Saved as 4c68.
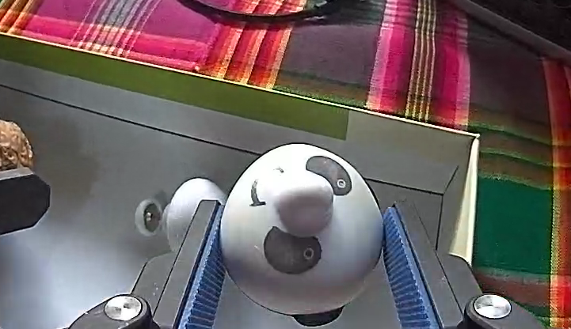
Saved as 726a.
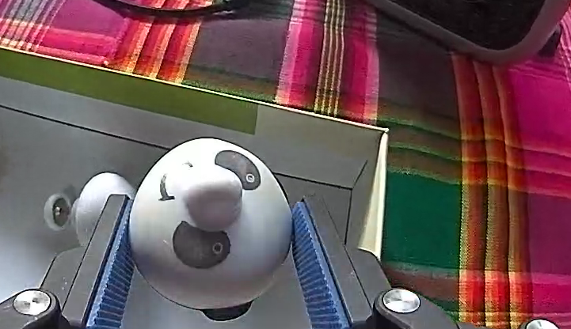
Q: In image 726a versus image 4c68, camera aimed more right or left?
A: right
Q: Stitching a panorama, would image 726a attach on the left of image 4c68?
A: no
